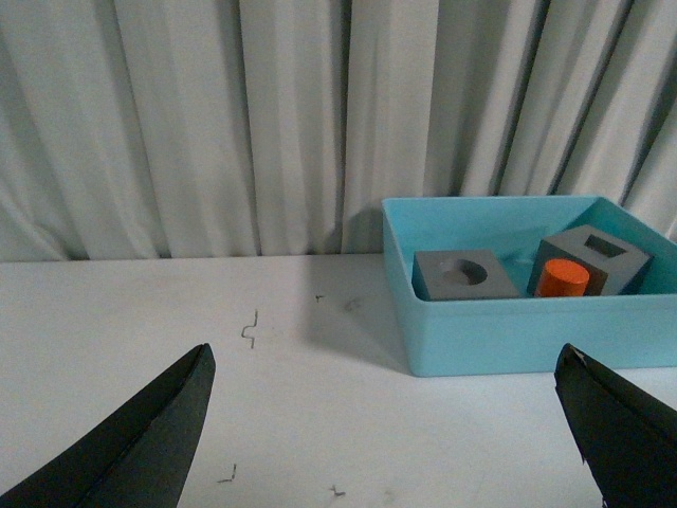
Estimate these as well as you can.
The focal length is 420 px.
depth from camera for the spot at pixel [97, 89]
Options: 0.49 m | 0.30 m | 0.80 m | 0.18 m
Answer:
0.49 m
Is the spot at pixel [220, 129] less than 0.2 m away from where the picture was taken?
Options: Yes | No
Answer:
No
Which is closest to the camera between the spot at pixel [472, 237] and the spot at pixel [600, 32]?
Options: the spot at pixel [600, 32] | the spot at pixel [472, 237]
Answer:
the spot at pixel [600, 32]
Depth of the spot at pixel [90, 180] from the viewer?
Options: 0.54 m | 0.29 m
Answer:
0.54 m
